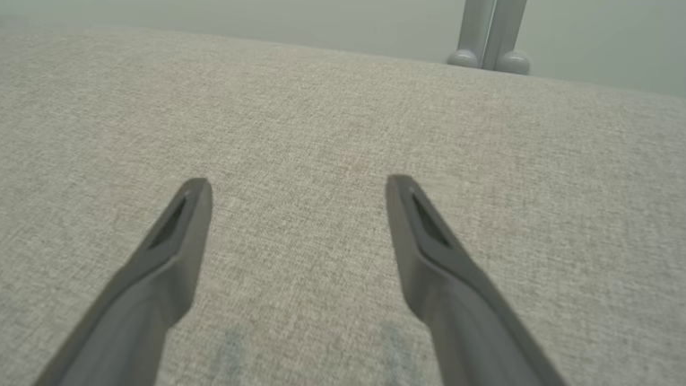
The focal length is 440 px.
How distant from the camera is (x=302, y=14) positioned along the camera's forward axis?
1.836ft

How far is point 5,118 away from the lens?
0.214 metres

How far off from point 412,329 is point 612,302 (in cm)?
6.2

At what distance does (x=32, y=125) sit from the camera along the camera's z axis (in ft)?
0.683

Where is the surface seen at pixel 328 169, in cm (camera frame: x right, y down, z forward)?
(-0.6, -1.0, 18.9)

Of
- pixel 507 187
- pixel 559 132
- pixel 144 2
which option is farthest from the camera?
pixel 144 2

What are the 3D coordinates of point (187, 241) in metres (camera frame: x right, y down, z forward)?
(-0.031, 0.010, 0.087)

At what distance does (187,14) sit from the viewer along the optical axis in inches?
23.64

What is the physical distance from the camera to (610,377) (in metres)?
0.128

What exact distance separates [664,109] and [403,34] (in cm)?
34.2

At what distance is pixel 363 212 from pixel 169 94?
13.9 cm

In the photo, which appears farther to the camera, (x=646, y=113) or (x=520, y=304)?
(x=646, y=113)

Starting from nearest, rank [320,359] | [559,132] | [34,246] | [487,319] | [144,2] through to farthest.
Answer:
[487,319]
[320,359]
[34,246]
[559,132]
[144,2]

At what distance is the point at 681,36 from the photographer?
1.565 ft

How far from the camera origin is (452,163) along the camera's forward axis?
0.644ft

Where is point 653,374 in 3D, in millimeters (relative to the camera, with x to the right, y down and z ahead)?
(81, 47, 130)

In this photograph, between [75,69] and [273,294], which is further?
[75,69]

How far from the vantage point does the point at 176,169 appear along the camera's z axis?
0.606 feet

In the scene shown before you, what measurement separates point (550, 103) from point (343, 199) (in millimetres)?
140

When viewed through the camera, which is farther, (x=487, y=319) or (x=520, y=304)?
(x=520, y=304)

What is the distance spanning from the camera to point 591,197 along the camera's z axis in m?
0.183

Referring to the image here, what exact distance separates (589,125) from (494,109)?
0.043 m
